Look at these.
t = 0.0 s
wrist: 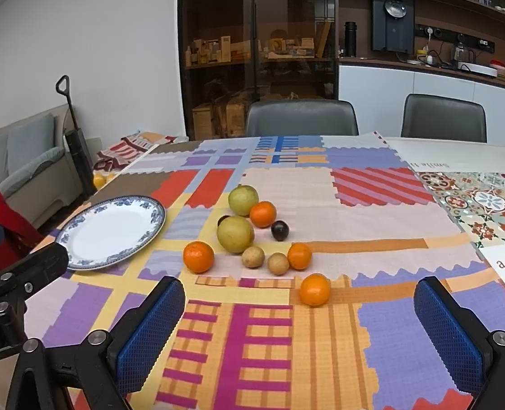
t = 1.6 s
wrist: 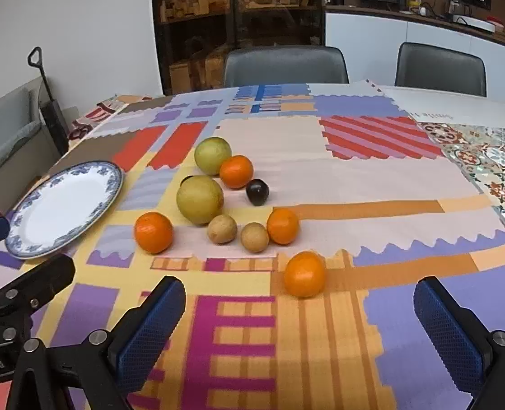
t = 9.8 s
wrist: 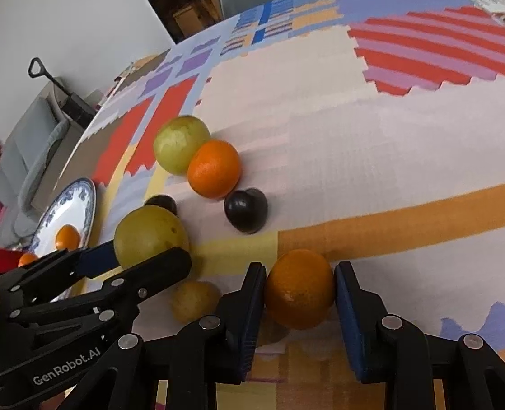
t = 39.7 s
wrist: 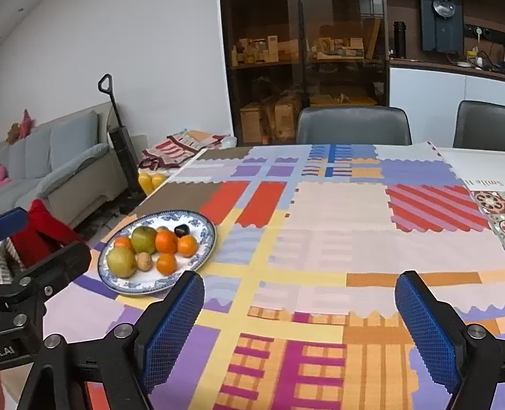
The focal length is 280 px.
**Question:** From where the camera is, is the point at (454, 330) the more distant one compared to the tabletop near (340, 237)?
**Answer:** No.

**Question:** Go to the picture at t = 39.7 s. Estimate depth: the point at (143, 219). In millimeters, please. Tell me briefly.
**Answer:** Close to 540 mm.

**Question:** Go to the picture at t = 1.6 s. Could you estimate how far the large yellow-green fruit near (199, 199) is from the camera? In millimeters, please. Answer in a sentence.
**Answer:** It's roughly 270 mm from the lens.

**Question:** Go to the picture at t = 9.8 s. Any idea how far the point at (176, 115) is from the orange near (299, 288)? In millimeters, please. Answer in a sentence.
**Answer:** It's about 288 mm.

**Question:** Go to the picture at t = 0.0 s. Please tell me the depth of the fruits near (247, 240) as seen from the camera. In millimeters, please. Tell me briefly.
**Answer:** About 359 mm from the camera.

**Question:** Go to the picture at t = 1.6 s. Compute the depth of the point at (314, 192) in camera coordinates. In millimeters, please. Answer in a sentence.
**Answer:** It's about 319 mm away.

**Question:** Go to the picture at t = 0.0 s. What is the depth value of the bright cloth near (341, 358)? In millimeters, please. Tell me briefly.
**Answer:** Roughly 221 mm.

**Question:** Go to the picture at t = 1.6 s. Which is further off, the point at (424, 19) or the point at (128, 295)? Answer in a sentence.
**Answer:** The point at (424, 19) is the more distant one.

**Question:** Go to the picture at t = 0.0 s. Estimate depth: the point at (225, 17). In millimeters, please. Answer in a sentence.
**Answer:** It's about 1336 mm away.

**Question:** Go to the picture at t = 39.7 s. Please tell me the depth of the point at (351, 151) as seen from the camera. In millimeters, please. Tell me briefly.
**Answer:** Somewhere near 750 mm.

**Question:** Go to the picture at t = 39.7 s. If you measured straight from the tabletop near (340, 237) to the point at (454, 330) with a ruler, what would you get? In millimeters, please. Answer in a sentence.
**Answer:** My estimate is 371 mm.

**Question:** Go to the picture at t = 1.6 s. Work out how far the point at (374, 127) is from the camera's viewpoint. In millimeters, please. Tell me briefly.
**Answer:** About 453 mm.

